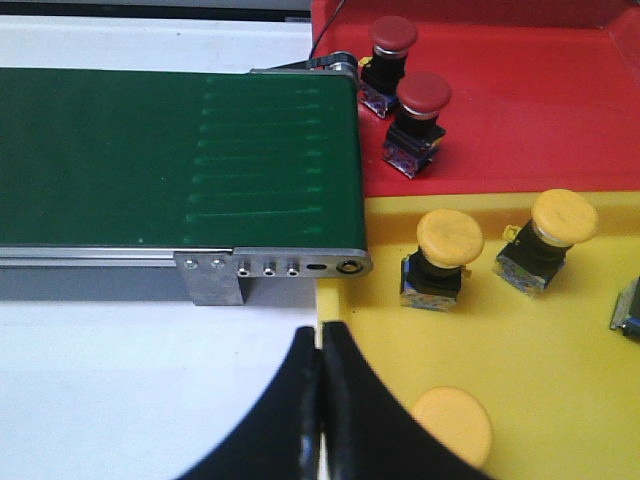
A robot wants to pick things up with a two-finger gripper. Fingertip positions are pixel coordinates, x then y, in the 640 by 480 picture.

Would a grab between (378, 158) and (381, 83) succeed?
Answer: No

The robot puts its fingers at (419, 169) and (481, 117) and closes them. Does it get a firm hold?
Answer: No

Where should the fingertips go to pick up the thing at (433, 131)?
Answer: [[377, 112], [456, 129]]

